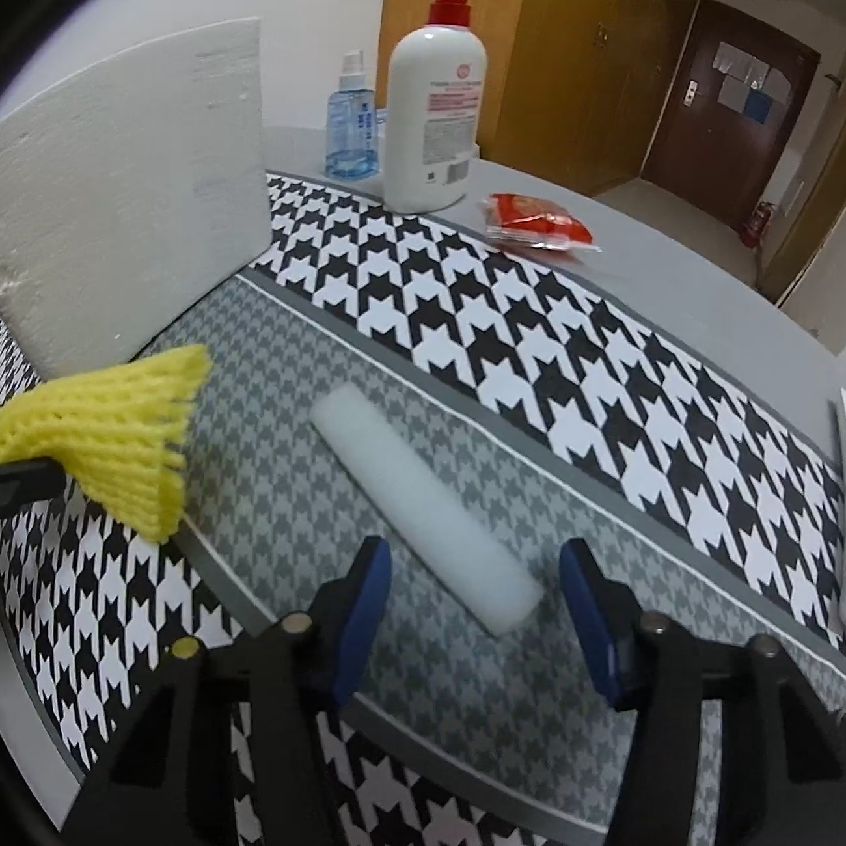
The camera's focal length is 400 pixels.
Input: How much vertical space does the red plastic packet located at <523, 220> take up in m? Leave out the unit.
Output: 0.027
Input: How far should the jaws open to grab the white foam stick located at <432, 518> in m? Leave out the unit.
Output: 0.022
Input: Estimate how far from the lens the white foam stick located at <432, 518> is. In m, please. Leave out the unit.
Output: 0.125
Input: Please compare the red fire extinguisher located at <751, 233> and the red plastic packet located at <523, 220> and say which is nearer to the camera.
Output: red plastic packet
